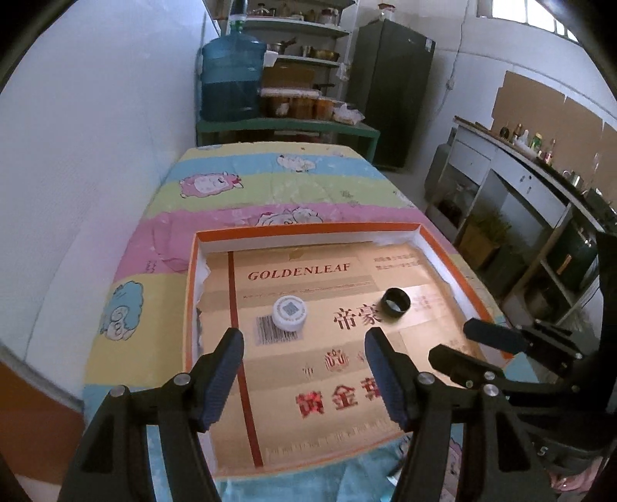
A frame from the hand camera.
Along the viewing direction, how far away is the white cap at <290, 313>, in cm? 19.5 cm
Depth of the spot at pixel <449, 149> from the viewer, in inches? 50.1 in
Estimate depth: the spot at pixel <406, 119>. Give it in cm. 172.8 cm
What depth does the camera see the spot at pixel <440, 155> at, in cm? 140.0 cm
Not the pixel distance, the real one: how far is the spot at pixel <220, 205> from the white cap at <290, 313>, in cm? 22.9 cm
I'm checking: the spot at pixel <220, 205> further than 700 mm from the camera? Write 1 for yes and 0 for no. 0
